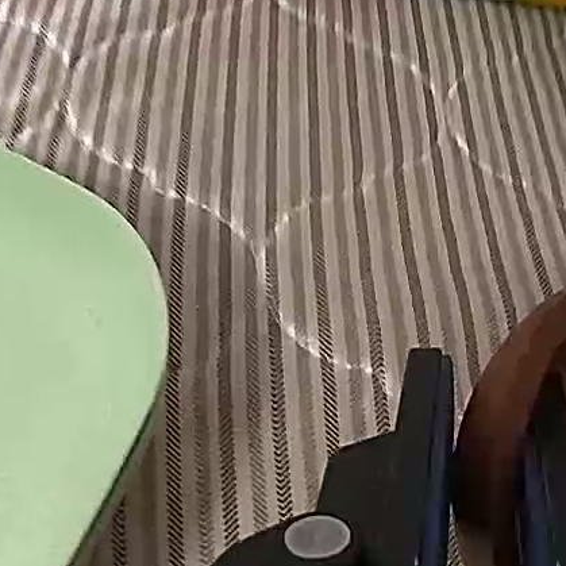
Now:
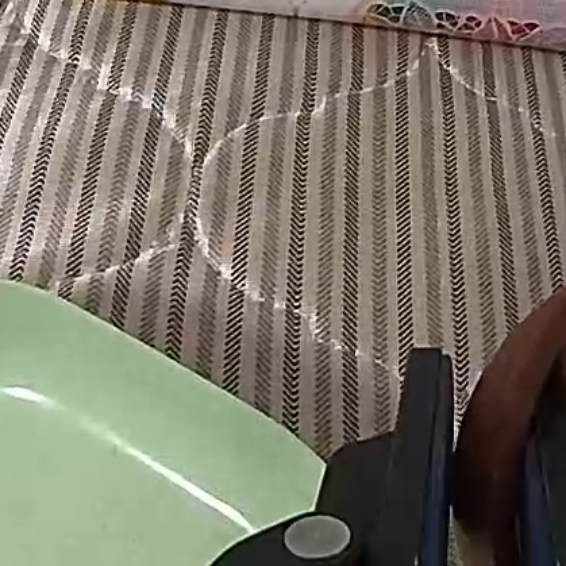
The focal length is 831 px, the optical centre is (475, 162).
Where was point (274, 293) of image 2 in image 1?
[124, 157]
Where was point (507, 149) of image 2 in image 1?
[321, 56]
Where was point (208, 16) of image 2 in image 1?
out of view
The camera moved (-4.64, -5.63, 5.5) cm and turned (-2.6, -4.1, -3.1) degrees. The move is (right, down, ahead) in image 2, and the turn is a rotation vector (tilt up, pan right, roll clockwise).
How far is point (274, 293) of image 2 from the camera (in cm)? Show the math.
In image 1: (124, 157)
Lens distortion: too large to triangulate
Depth ≈ 22.2 cm
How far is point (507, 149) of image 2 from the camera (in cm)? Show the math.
In image 1: (321, 56)
Lens distortion: small
With the camera's turn undone = (321, 56) rotated by (2.6, 4.1, 3.1) degrees = (388, 12)
Shift in y = 12 - 149 = -137 px
Pixels from centre = 12 - 162 = -150 px
Depth = (focal length × move down - pixels from centre × move ahead) / shift = (831 × (-5.63) - (-150) × 5.5) / (-137) = (-4678.53 - (-825)) / (-137) = -3853.53 / (-137) = 28.1 cm
